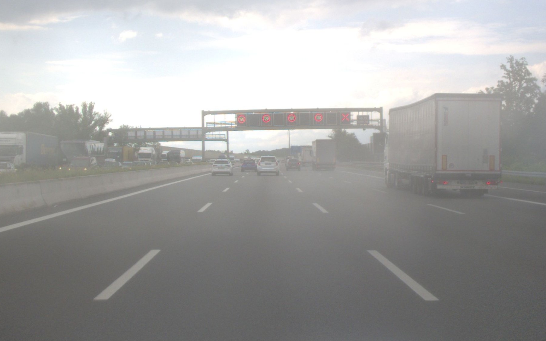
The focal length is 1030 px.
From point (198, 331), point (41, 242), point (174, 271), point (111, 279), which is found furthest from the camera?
point (41, 242)

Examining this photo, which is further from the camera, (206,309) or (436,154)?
(436,154)

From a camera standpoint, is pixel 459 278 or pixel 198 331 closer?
pixel 198 331

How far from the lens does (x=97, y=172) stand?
41317 millimetres

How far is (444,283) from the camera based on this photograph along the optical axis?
1282 centimetres

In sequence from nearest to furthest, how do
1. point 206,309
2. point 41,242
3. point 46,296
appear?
1. point 206,309
2. point 46,296
3. point 41,242

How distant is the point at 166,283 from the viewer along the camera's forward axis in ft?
41.5

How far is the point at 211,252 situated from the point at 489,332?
7986 millimetres

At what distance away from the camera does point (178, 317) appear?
997 centimetres

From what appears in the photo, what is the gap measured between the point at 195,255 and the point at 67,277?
330 centimetres

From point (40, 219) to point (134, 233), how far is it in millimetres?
4759

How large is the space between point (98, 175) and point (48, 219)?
626 inches

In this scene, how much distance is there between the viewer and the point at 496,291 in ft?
39.6

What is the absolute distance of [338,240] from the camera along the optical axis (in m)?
19.5

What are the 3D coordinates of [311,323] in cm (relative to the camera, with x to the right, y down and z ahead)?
(36, 142, 970)

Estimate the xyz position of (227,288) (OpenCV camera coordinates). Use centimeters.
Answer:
(-53, 137, 1208)

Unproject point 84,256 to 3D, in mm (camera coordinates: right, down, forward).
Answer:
(-2909, 1321, 15934)

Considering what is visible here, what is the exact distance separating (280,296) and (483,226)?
13067mm

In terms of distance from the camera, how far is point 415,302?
11.0 metres

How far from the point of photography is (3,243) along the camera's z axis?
60.0 ft

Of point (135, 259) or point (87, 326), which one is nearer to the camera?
point (87, 326)

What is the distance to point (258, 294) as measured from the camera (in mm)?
11666

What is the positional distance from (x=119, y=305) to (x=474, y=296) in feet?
13.1
